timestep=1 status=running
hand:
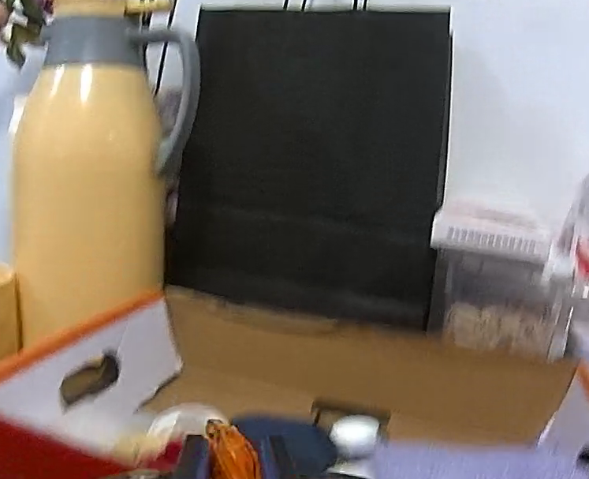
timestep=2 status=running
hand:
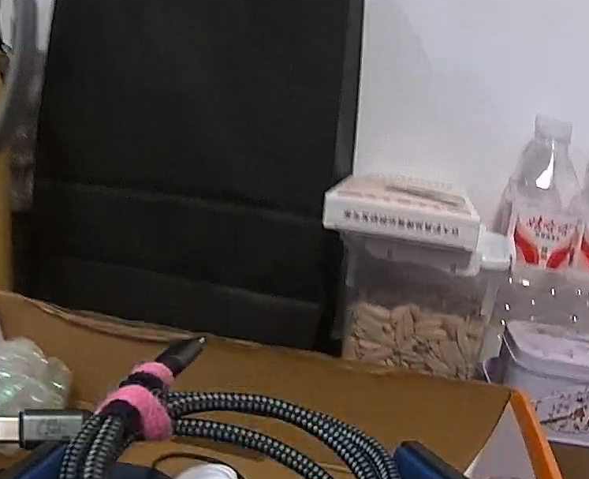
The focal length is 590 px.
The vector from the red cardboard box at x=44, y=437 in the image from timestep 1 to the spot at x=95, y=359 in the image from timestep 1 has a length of 137 mm.
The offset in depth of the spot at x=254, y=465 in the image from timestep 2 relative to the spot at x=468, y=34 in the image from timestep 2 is -159 mm.
